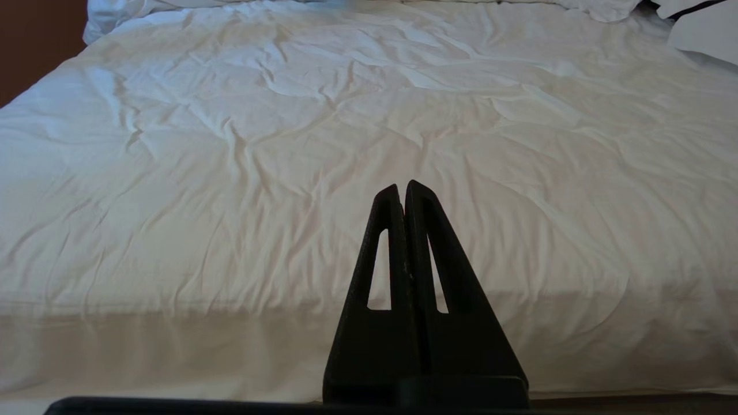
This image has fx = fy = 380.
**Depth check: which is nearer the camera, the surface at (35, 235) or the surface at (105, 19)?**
surface at (35, 235)

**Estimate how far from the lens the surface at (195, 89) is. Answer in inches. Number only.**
29.9

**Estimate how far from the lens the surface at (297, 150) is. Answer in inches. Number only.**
23.3

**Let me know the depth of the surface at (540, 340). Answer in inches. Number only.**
18.1

